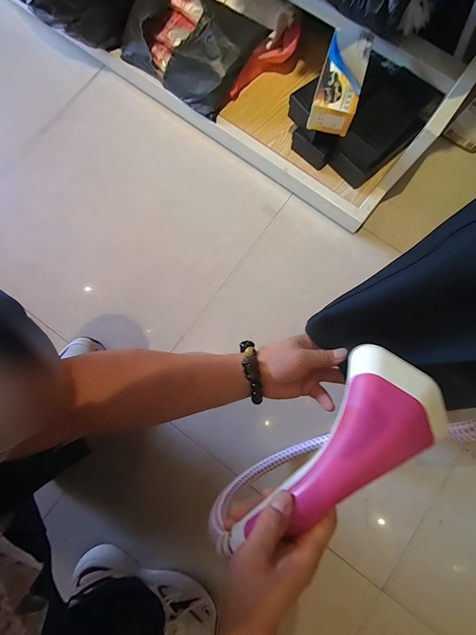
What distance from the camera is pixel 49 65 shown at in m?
0.749

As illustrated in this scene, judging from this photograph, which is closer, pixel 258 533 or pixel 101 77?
pixel 258 533

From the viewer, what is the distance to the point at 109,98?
0.705 m

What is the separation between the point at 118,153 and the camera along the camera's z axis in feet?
2.342

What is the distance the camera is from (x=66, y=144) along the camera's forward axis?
2.302 ft

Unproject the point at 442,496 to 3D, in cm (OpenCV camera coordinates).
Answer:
(40.6, 35.6, 59.6)

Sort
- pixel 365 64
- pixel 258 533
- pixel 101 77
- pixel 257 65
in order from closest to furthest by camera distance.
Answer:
pixel 258 533, pixel 365 64, pixel 257 65, pixel 101 77

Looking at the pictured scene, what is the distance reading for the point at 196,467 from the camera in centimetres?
58.6

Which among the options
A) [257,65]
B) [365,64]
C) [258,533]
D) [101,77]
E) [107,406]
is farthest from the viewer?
[101,77]

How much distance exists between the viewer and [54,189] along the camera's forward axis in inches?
28.32

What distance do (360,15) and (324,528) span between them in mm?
704

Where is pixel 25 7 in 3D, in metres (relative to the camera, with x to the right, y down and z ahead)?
(-0.452, -0.659, 0.637)

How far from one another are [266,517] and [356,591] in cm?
53.1

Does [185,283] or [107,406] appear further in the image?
[185,283]

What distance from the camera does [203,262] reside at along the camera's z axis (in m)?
0.690

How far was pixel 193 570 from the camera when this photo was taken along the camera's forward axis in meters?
0.535

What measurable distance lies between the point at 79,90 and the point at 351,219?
76.9 cm

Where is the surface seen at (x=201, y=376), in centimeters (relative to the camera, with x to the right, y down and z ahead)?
(-4.1, 6.6, 33.5)

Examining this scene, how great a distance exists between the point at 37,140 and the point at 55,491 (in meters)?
0.773

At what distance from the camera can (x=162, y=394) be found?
1.073ft

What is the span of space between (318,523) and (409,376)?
0.151m

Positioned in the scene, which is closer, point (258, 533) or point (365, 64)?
point (258, 533)

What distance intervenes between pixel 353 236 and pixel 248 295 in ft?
0.869
